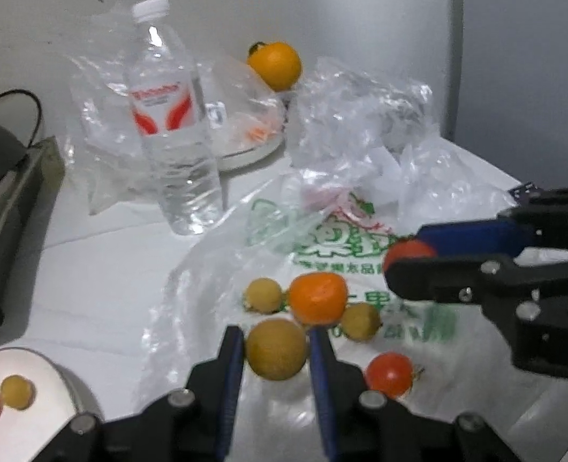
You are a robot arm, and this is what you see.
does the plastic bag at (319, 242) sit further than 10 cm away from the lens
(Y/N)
Y
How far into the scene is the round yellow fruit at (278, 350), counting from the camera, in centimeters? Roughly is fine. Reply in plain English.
The distance between the lens and the round yellow fruit at (278, 350) is 11 cm.
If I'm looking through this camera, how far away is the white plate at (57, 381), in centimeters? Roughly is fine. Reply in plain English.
The z-distance from the camera to the white plate at (57, 381) is 16 cm.
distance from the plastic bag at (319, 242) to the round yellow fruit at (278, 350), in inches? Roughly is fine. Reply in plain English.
The distance of the plastic bag at (319, 242) from the round yellow fruit at (278, 350) is about 7 in.
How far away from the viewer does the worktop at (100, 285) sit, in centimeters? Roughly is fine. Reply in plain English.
The worktop at (100, 285) is at a depth of 27 cm.
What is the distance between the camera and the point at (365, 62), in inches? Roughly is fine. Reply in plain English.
The range from the camera to the point at (365, 62) is 26 in.
